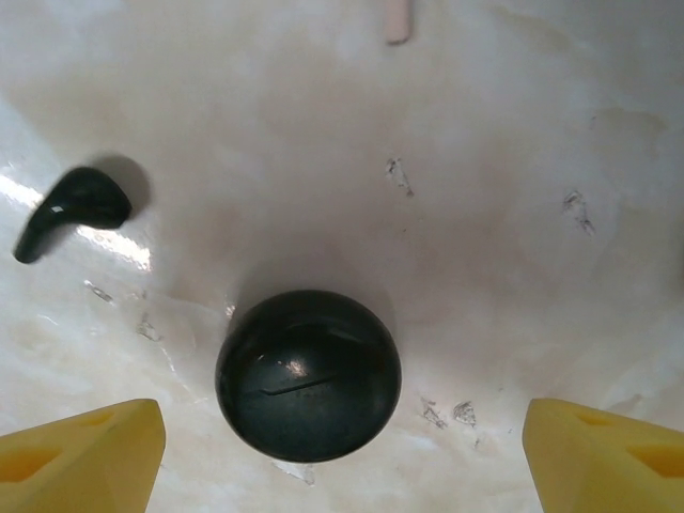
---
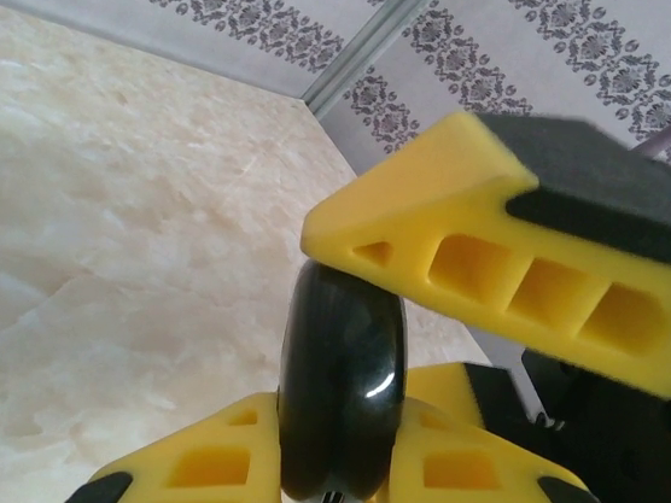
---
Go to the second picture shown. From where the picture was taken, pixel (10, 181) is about 277 mm away.
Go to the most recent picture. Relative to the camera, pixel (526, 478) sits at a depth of 63 mm.
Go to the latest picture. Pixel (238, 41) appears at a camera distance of 601 mm.
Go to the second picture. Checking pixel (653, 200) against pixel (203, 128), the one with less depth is pixel (653, 200).
